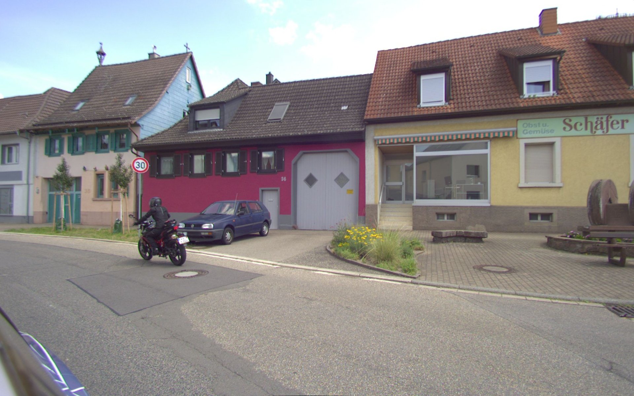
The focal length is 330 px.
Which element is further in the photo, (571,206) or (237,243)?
(571,206)

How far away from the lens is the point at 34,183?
21.8m

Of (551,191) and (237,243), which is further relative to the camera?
(551,191)

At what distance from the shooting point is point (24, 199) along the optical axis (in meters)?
21.9

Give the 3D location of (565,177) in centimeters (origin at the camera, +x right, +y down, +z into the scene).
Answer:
(944, -71, 1229)

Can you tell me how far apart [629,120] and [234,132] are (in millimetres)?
16090

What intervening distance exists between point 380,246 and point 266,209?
6926mm

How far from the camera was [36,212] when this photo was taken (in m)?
21.7

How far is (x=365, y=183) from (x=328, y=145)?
2492 millimetres

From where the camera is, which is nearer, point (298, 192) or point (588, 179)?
point (588, 179)

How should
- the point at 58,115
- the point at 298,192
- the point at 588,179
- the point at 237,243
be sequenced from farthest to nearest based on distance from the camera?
the point at 58,115
the point at 298,192
the point at 588,179
the point at 237,243

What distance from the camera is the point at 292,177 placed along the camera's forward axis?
1590 cm

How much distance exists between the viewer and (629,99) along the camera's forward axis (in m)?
11.4

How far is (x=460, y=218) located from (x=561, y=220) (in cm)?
344

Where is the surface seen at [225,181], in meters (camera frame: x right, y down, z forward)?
(-4.52, -0.76, 17.11)

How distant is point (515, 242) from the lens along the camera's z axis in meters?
10.2

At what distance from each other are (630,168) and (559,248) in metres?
5.84

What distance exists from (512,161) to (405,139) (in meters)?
4.16

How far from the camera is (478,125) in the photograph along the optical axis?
1328 cm

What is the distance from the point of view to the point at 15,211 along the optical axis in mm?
22247

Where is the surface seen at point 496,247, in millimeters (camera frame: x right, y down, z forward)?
(5135, 1369, 9193)

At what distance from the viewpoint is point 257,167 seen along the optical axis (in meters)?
16.5

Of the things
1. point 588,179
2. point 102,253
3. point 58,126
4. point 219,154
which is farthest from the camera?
point 58,126
